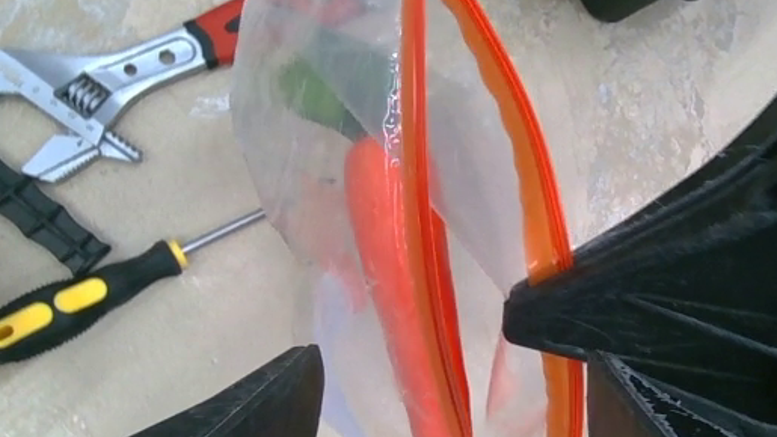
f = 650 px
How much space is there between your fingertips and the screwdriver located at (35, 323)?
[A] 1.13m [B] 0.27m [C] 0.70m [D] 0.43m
B
